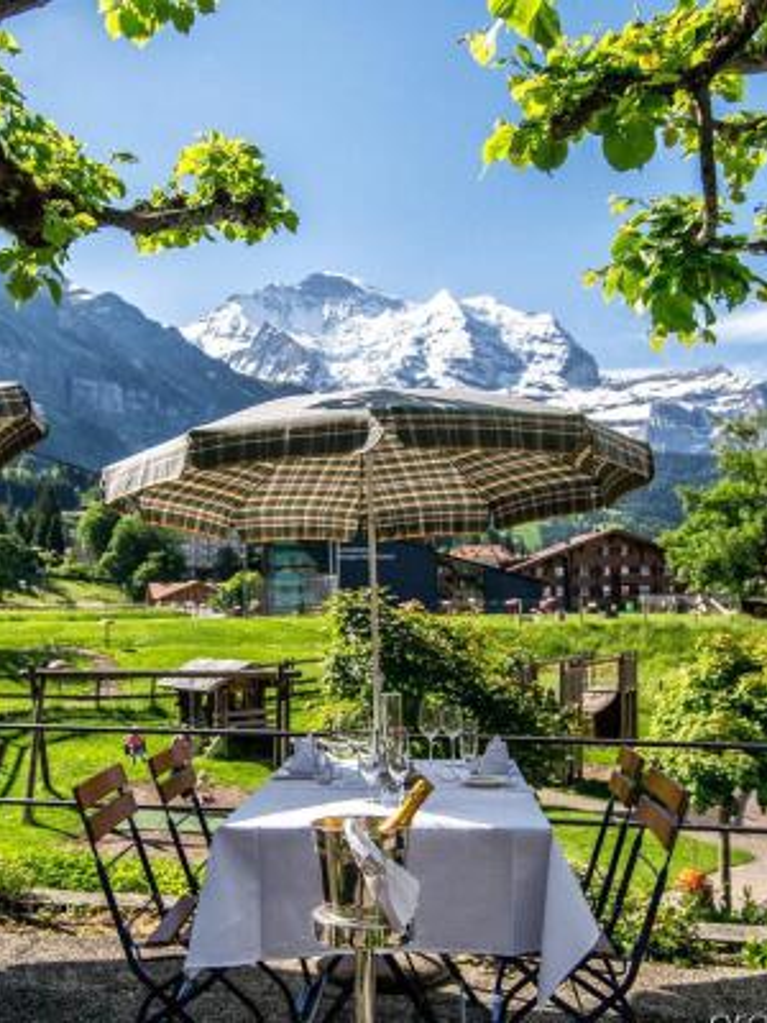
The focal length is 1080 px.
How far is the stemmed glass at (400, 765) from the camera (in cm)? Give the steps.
Edge pixels: (393, 726), (401, 797)
Physical size ≈ 27.2 cm
Apparent size = sqrt((401 - 393)^2 + (797 - 726)^2) = 71 px
Depth = focal length * physical size / apparent size = 1080 * 27.2 / 71 = 413.7 cm
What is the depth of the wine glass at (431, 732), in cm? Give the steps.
Edge pixels: (429, 697), (429, 758)
Physical size ≈ 26.0 cm
Apparent size = 758 - 697 = 61 px
Depth = focal length * physical size / apparent size = 1080 * 26.0 / 61 = 460.3 cm
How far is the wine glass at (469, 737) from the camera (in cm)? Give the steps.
Edge pixels: (466, 714), (466, 765)
Physical size ≈ 21.9 cm
Apparent size = 765 - 714 = 51 px
Depth = focal length * physical size / apparent size = 1080 * 21.9 / 51 = 463.8 cm
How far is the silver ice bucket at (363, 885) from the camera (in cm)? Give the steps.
Edge pixels: (357, 817), (357, 952)
Physical size ≈ 24.2 cm
Apparent size = 952 - 817 = 135 px
Depth = focal length * physical size / apparent size = 1080 * 24.2 / 135 = 193.6 cm
